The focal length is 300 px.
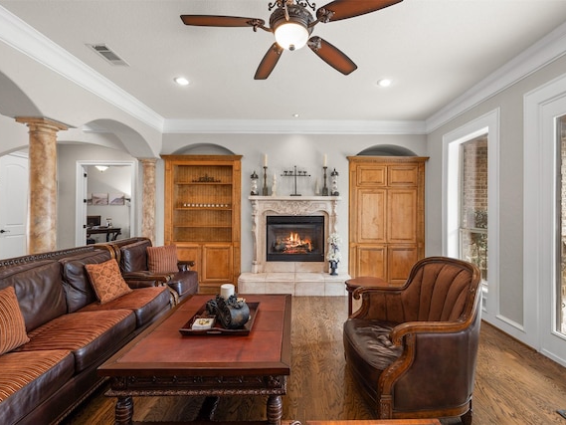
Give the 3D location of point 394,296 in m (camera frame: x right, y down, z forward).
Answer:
(0.93, 0.70, 2.50)

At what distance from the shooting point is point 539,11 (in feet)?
7.42

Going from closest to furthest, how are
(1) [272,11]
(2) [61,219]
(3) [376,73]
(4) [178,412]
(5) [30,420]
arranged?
(5) [30,420] → (4) [178,412] → (1) [272,11] → (3) [376,73] → (2) [61,219]

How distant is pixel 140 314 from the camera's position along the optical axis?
2.74 metres

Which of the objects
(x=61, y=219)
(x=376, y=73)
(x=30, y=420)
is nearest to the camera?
(x=30, y=420)

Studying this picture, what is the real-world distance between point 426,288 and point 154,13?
3.03 meters

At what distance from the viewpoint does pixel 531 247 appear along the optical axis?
2.82m

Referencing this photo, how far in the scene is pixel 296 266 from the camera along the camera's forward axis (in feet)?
17.3

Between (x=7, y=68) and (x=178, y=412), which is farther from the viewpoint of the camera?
(x=7, y=68)

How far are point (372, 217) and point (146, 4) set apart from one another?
423 centimetres

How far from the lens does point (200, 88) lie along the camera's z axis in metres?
3.80

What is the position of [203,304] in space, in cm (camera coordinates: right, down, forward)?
(-67, 78, 258)

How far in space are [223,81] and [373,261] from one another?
3670 mm

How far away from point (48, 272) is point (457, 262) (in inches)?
127

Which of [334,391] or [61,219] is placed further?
[61,219]

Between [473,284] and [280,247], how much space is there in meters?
3.66

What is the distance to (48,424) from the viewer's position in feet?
5.48

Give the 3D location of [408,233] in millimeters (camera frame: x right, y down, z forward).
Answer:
(2177, 363, 5187)

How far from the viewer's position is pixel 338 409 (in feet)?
6.42

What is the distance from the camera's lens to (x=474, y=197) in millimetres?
4106

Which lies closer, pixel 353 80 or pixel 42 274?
pixel 42 274

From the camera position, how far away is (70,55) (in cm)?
307

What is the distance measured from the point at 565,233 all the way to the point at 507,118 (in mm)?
1323
